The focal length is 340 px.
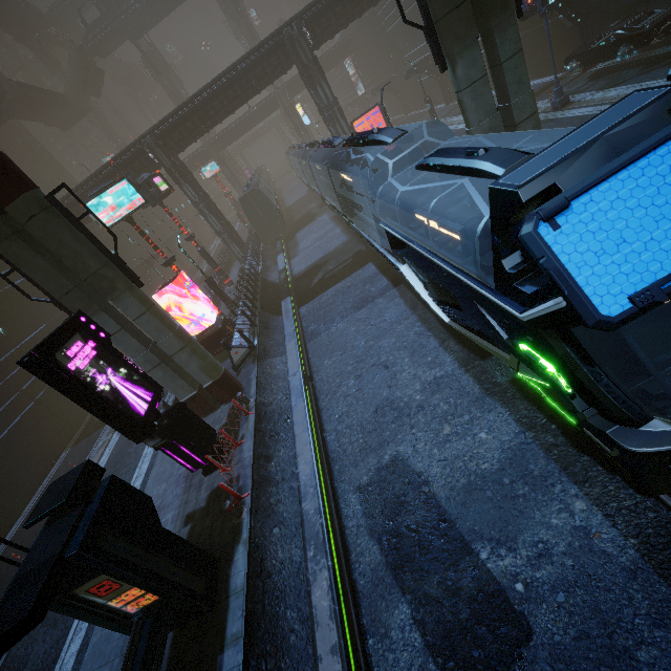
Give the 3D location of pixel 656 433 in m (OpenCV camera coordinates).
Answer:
(3.83, 1.17, 4.00)

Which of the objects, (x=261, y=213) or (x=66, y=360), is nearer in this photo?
(x=66, y=360)

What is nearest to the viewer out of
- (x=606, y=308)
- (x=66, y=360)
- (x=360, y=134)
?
(x=606, y=308)

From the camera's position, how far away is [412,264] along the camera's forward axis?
9.41 m

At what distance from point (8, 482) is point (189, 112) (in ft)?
86.9

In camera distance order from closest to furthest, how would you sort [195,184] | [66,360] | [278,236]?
[66,360], [195,184], [278,236]

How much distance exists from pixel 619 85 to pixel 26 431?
36.2 metres

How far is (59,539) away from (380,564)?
6.23 meters

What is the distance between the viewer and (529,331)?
4.47m

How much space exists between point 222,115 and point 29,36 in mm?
60719

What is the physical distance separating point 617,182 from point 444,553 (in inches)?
273

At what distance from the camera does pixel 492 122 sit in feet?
34.4

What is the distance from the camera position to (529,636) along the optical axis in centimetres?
536

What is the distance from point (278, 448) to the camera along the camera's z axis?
443 inches

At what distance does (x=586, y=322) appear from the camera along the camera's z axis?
3186mm

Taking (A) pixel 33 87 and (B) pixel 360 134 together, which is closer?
(B) pixel 360 134

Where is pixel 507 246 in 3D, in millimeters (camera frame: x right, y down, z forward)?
(2237, -1149, 4352)

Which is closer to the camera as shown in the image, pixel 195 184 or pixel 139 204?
pixel 139 204

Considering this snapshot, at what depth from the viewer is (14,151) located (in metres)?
47.1

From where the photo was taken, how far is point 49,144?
7962cm

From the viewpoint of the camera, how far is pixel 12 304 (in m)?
23.0

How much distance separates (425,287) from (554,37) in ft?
80.4

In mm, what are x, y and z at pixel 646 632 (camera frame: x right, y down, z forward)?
(4434, 4239, 4785)
